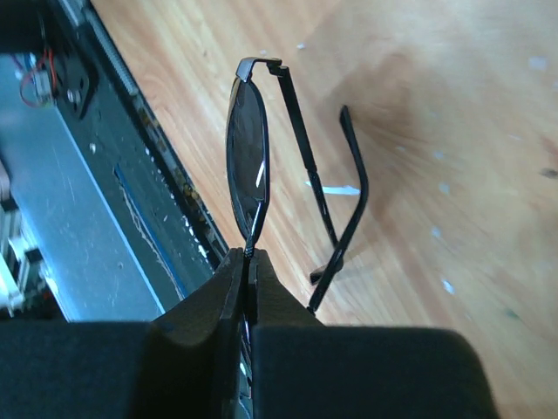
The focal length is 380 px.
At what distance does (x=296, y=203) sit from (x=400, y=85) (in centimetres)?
8.9

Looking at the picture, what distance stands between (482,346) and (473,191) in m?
0.073

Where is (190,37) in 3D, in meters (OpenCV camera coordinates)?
(-0.057, -0.109, 0.236)

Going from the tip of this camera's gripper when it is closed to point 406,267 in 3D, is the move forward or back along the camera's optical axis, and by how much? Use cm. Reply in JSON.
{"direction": "forward", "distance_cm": 3.7}

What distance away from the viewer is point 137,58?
0.282 metres

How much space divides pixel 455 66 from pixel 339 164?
6.8cm

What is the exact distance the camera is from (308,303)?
23.5 cm

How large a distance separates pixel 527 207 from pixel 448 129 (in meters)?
0.041

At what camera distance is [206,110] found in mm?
248

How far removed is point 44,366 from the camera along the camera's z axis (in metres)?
0.030

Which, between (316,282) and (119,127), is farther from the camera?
(119,127)

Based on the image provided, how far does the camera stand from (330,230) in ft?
0.685

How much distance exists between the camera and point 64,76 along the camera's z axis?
1.186 ft

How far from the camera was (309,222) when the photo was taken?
21.9 centimetres

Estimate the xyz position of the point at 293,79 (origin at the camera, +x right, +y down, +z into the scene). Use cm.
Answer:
(0.7, -6.7, 19.5)

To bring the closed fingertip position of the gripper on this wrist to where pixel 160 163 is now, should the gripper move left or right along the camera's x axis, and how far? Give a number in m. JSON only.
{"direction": "left", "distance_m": 0.089}

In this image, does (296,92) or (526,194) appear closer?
(526,194)

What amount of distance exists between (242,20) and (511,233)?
168 millimetres

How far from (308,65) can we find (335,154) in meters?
0.046

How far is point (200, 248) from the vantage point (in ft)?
1.010

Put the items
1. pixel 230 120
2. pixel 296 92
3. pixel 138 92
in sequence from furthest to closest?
pixel 138 92, pixel 296 92, pixel 230 120

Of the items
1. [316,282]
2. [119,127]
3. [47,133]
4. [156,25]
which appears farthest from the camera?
[47,133]

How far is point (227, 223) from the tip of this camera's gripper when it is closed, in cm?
12.5

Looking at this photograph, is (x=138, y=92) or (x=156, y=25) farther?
(x=138, y=92)

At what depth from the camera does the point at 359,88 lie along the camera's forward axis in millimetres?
173

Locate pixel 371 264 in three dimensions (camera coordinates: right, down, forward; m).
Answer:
(0.049, 0.029, 0.199)

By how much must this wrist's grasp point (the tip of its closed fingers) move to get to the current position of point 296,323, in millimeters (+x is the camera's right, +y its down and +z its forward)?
(15, 5, -72)
